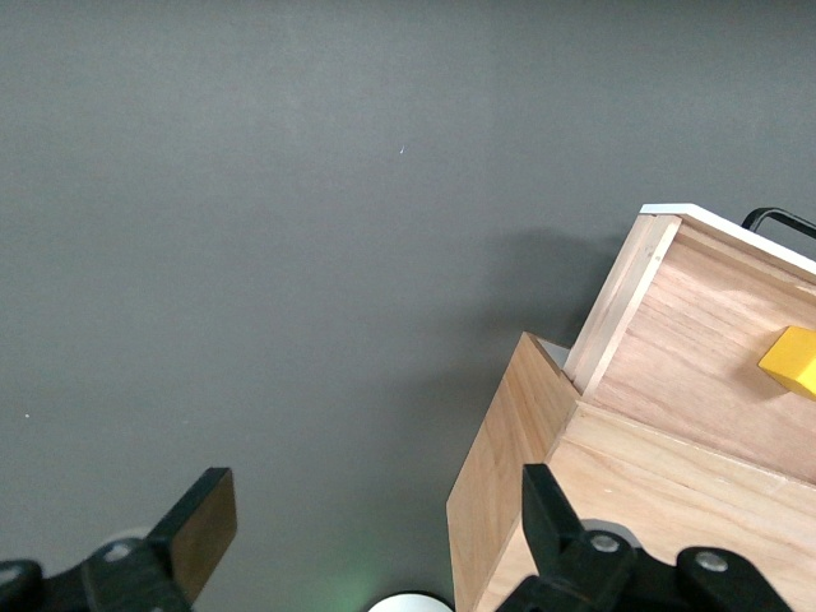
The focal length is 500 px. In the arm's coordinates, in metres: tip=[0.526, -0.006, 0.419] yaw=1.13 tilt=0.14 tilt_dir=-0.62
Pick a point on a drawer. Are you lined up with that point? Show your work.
Drawer: at (714, 344)
Going straight down, the gripper lands at: (412, 284)
Gap right in the picture: about 0.290 m
Gap up in the picture: about -0.040 m
Picture right, in the arm's axes = (cos(yaw), sin(yaw)) = (cos(1.13), sin(1.13)) = (0.427, 0.904)
Picture up, in the arm's axes = (-sin(yaw), cos(yaw)) = (-0.904, 0.427)
Move = gap right * picture right + gap up * picture up = 0.290 * (0.427, 0.904) + (-0.040) * (-0.904, 0.427) = (0.160, 0.245) m
New position = tip + move = (0.526, -0.006) + (0.160, 0.245) = (0.686, 0.239) m
Distance to move = sqrt(0.160^2 + 0.245^2) = 0.293 m
Lined up (within 0.02 m)? 0.293 >= 0.02, so no
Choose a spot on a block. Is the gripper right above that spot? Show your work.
Block: at (791, 362)
Going straight down, the gripper lands at: (412, 284)
Gap right in the picture: about 0.341 m
Gap up in the picture: about -0.048 m
Picture right, in the arm's axes = (cos(yaw), sin(yaw)) = (cos(1.13), sin(1.13)) = (0.427, 0.904)
Picture up, in the arm's axes = (-sin(yaw), cos(yaw)) = (-0.904, 0.427)
Move = gap right * picture right + gap up * picture up = 0.341 * (0.427, 0.904) + (-0.048) * (-0.904, 0.427) = (0.189, 0.288) m
New position = tip + move = (0.526, -0.006) + (0.189, 0.288) = (0.715, 0.282) m
Distance to move = sqrt(0.189^2 + 0.288^2) = 0.344 m
Lined up (within 0.02 m)? 0.344 >= 0.02, so no
